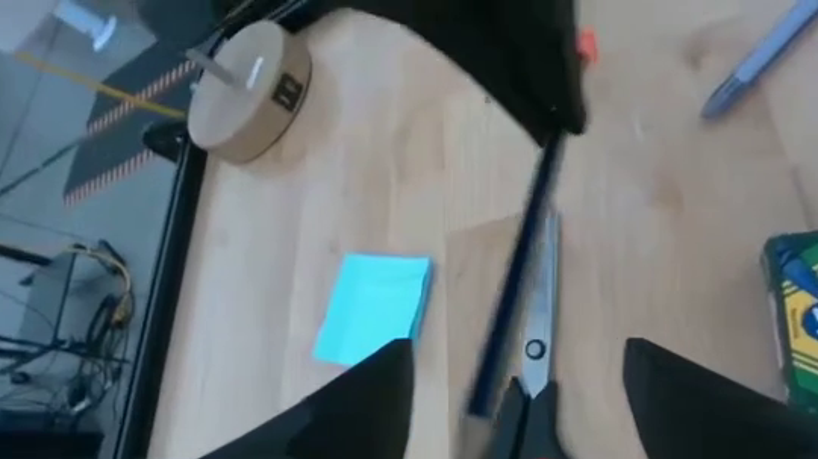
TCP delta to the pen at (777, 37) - 14 centimetres to the right, 9 centimetres up, 17 centimetres forward
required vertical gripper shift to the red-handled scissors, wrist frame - 11 centimetres down
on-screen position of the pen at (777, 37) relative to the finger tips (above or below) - above
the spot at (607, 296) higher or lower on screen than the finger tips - higher
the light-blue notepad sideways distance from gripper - 7 centimetres to the left
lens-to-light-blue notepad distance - 32 centimetres
